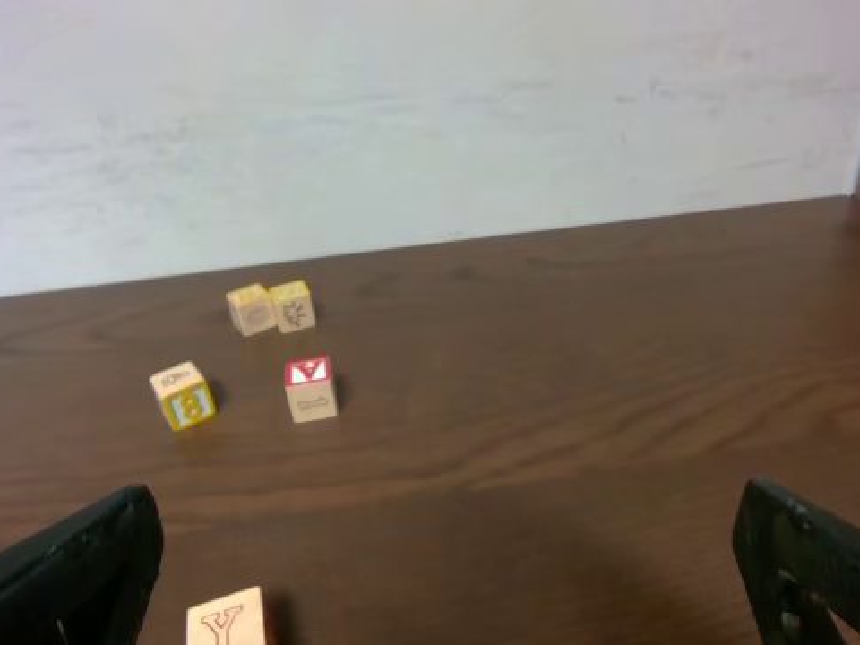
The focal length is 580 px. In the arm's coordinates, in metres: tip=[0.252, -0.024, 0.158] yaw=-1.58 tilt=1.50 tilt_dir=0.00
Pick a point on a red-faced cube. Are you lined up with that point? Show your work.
Red-faced cube: pixel (309, 387)
Going straight down, the gripper lands: below the image
Offset right in the image ≈ -0.095 m
Offset up in the image ≈ 0.236 m
Image right, in the arm's axes = (cos(yaw), sin(yaw)) = (cos(-1.58), sin(-1.58)) = (-0.009, -1.000)
Image up, in the arm's axes = (-sin(yaw), cos(yaw)) = (1.000, -0.009)
Move = offset right × image right + offset up × image up = -0.095 × (-0.009, -1.000) + 0.236 × (1.000, -0.009) = (0.237, 0.093) m
Target = tip + move = (0.252, -0.024) + (0.237, 0.093) = (0.489, 0.069) m
Length of the move = √(0.237² + 0.093²) = 0.255 m
Lined up (within 0.02 m)? 0.255 ≥ 0.02, so no
